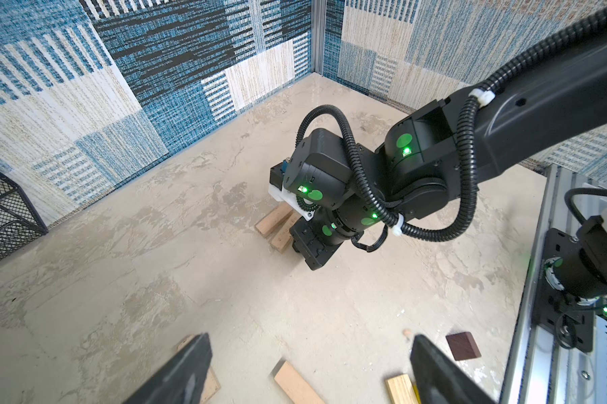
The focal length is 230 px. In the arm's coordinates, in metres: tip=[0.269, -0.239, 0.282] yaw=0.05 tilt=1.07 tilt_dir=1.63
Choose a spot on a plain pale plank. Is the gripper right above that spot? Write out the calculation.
Plain pale plank: pixel (288, 379)
Going straight down, the gripper lands at: (309, 350)
Offset right in the image ≈ -0.027 m
Offset up in the image ≈ -0.030 m
Image right, in the arm's axes = (cos(yaw), sin(yaw)) = (cos(0.05), sin(0.05)) = (0.999, 0.050)
Image up, in the arm's axes = (-sin(yaw), cos(yaw)) = (-0.050, 0.999)
Move = offset right × image right + offset up × image up = -0.027 × (0.999, 0.050) + (-0.030) × (-0.050, 0.999) = (-0.025, -0.031) m
New position = tip + move = (0.269, -0.239) + (-0.025, -0.031) = (0.244, -0.270) m
Distance to move = √((-0.025)² + (-0.031)²) = 0.040 m
Lined up (within 0.02 m)? 0.040 ≥ 0.02, so no
